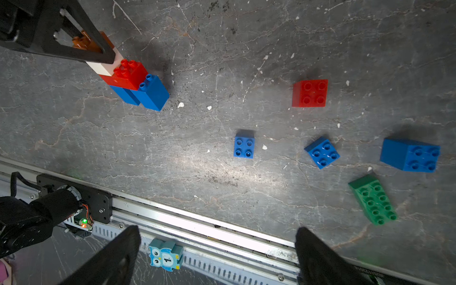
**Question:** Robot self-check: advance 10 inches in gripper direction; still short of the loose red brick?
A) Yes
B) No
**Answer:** B)

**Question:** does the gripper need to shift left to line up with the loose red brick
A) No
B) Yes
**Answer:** A)

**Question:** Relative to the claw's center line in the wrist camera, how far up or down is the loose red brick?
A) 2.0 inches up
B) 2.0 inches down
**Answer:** A)

